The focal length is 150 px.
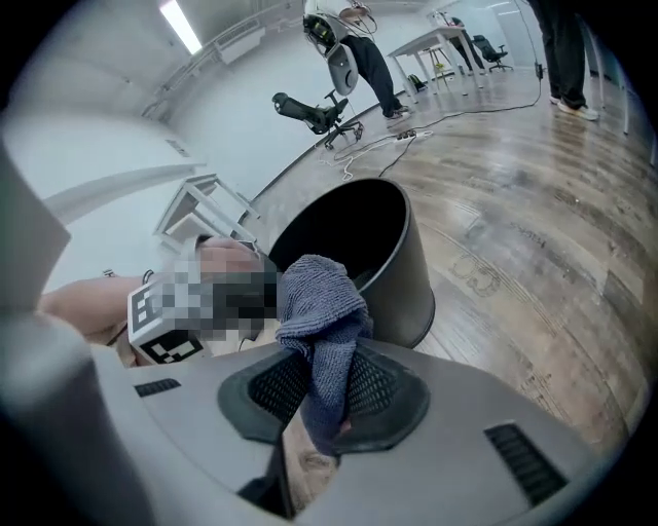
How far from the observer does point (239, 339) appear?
52.9 cm

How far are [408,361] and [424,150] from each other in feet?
3.074

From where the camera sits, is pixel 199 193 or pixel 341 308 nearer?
pixel 341 308

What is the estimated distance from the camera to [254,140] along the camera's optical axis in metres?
2.605

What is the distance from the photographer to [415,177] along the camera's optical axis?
1.769 ft

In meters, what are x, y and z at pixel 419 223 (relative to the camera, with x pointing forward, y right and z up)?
(0.411, 0.271, 0.110)

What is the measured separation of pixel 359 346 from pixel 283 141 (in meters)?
3.917

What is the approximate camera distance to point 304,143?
2976 mm

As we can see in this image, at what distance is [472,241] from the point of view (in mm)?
287

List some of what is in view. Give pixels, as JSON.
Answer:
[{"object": "bin", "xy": [408, 292]}, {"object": "cloth", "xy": [319, 307]}]

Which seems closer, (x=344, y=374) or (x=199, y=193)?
(x=344, y=374)

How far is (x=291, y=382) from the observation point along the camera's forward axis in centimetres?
7.4

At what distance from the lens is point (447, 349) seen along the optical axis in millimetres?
217

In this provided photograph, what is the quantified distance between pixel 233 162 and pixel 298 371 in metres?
3.950

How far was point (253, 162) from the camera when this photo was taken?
2.862 metres

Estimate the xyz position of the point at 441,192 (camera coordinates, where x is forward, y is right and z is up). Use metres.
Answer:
(0.421, 0.374, 0.224)

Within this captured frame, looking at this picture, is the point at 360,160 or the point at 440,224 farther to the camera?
the point at 360,160
